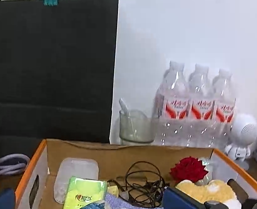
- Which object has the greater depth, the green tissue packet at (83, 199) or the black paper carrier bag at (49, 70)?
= black paper carrier bag
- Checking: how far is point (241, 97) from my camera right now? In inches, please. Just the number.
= 22.3
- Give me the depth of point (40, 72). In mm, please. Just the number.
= 385
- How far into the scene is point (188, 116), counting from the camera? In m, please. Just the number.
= 0.500
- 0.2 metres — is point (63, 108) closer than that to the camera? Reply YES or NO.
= NO.
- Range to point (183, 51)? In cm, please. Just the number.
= 52.3
